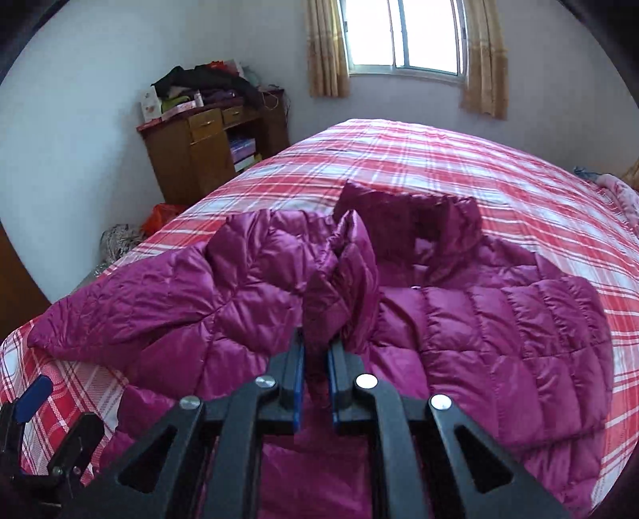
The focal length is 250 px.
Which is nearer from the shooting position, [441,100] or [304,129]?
[441,100]

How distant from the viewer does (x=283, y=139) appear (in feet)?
6.53

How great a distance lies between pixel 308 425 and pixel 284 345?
2.18 inches

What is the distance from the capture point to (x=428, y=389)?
0.397 feet

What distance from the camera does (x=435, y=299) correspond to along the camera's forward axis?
166mm

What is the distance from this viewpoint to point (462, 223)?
202 millimetres

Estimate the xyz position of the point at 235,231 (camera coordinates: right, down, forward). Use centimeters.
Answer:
(-7.1, -3.7, 21.5)

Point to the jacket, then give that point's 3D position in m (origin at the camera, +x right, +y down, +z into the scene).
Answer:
(479, 319), at (0.122, 0.035, 0.147)

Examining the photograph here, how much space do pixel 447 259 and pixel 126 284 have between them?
1.013ft

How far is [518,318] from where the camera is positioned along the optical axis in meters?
0.14

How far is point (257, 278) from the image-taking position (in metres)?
0.19

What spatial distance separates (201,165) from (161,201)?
610 mm

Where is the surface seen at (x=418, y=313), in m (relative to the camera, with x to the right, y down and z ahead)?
(0.072, 0.028, 0.155)

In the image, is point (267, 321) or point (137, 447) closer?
point (137, 447)

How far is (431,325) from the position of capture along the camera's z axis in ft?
0.48

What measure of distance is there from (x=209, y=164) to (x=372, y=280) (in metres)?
1.56

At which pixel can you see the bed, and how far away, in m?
[459,159], 0.505 m

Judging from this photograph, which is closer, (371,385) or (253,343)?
(371,385)

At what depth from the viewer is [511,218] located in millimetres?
285
